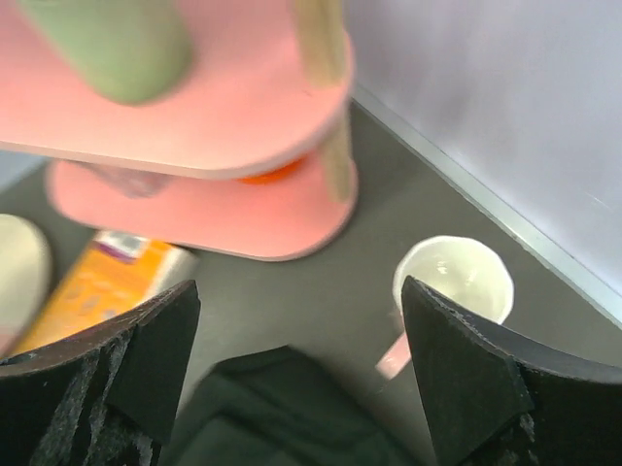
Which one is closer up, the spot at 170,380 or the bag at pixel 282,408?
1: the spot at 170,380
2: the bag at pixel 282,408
1
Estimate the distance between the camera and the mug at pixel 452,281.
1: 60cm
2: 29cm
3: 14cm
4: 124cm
2
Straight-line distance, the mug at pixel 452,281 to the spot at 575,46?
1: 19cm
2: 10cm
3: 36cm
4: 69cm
1
